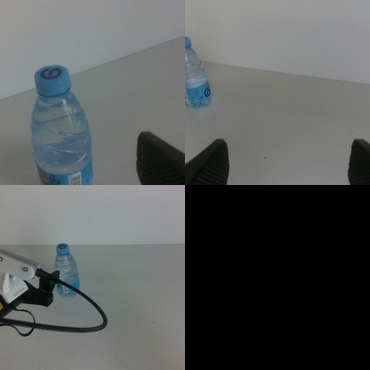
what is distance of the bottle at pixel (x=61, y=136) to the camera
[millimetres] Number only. 224
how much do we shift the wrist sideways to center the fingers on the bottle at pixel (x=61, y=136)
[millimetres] left by 4
